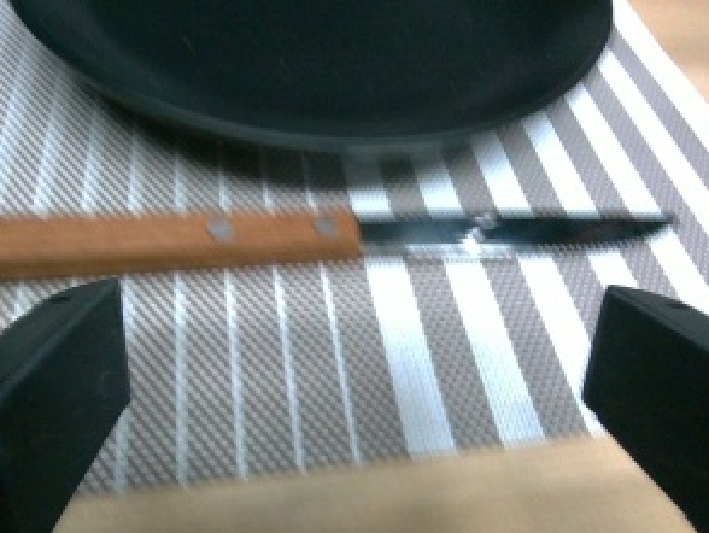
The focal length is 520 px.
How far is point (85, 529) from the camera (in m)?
0.102
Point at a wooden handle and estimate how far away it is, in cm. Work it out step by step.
Location: (15, 247)
Edge pixels: (159, 216), (160, 269)
Size in the image = sqrt((160 - 159)**2 + (269 - 216)**2) = 53 px
Actual size ~ 1.3 cm
Distance = focal length * actual size / size in the image = 520 * 1.3 / 53 = 12.8 cm
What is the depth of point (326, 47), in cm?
18.6
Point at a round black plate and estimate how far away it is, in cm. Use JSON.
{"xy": [314, 75], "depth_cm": 17.6}
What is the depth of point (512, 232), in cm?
15.3
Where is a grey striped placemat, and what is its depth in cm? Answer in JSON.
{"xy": [360, 362], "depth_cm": 12.8}
